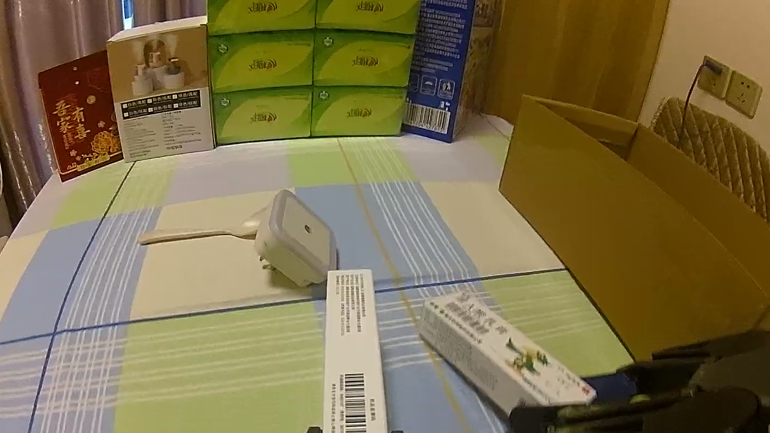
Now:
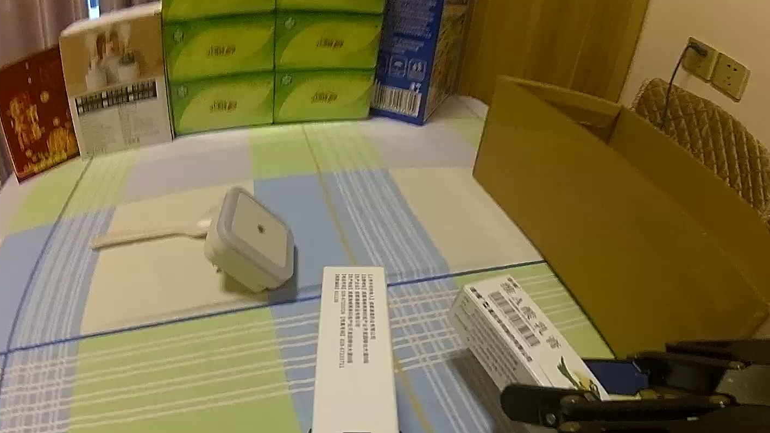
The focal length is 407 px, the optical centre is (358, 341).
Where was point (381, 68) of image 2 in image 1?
[413, 87]
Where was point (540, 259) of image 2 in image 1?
[562, 267]
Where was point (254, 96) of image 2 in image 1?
[293, 110]
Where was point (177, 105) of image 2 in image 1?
[220, 115]
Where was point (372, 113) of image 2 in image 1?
[404, 130]
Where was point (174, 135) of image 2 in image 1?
[215, 143]
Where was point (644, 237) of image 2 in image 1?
[656, 242]
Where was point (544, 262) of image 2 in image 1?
[565, 270]
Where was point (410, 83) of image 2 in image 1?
[440, 102]
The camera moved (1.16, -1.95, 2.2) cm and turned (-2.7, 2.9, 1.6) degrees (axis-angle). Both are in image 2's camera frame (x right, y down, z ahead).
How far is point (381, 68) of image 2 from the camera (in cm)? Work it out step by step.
Same point in image 1: (413, 87)
Lens distortion: too large to triangulate
Estimated depth ≈ 46.2 cm
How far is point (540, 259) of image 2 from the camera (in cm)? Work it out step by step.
Same point in image 1: (562, 267)
Lens distortion: too large to triangulate
Estimated depth ≈ 34.5 cm
